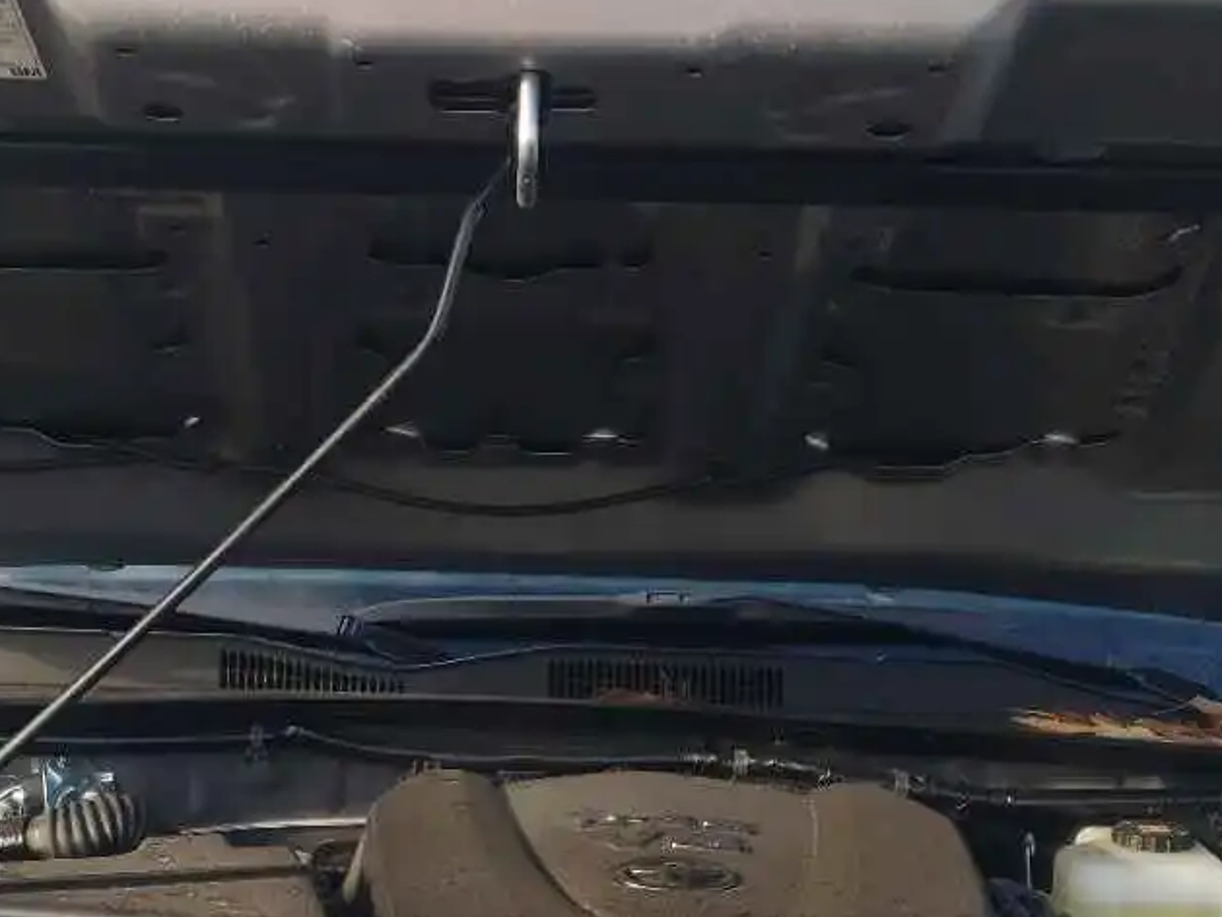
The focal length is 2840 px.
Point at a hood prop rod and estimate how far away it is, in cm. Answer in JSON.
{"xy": [16, 745], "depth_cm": 133.7}
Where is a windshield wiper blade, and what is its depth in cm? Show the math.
Pixel: (746, 628)
Edge pixels: (348, 614), (1213, 690)
Apparent span = √((1213 − 348)² + (690 − 614)²) = 868 px
Physical span ≈ 60.6 cm
Distance from the camera = focal length × physical span ÷ apparent span = 2840 × 60.6 ÷ 868 = 198.3 cm
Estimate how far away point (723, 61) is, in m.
1.338
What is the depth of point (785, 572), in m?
1.949
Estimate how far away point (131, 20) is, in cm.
132.2
